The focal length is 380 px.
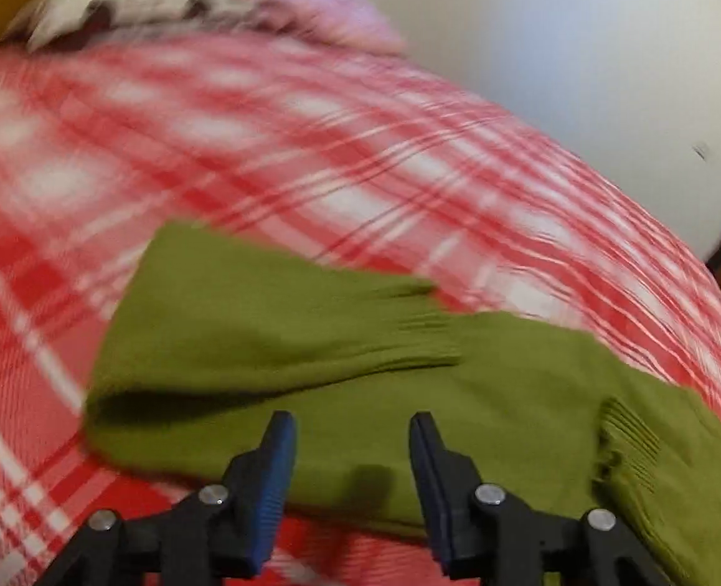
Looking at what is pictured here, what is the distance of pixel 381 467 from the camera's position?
0.448 feet

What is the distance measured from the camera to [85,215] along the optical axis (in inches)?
7.72

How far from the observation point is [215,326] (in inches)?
5.92

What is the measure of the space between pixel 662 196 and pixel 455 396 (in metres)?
2.32

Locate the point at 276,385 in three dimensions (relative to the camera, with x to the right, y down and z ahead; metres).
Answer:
(-0.034, 0.038, 0.149)

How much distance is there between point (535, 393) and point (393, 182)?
248 millimetres

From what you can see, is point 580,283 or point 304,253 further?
point 580,283

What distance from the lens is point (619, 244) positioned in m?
0.50

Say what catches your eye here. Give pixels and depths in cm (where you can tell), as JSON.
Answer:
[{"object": "pale pink pillow", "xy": [324, 14], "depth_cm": 92.4}, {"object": "red-and-white plaid bedspread", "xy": [50, 182], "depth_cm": 20.8}, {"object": "olive-green knit sweater", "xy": [361, 400], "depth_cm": 16.1}, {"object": "grey-and-white crumpled cloth", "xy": [137, 7]}]

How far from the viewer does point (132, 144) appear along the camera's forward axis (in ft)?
0.90

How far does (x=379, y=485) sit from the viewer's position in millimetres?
132

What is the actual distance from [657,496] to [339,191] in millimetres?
343

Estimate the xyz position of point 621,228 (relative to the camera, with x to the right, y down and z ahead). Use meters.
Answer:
(0.499, -0.135, 0.600)

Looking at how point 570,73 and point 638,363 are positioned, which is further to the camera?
point 570,73

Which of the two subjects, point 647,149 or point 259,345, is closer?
point 259,345

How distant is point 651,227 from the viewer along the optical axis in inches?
32.05

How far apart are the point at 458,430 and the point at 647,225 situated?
1004mm

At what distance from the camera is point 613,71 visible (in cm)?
145.3
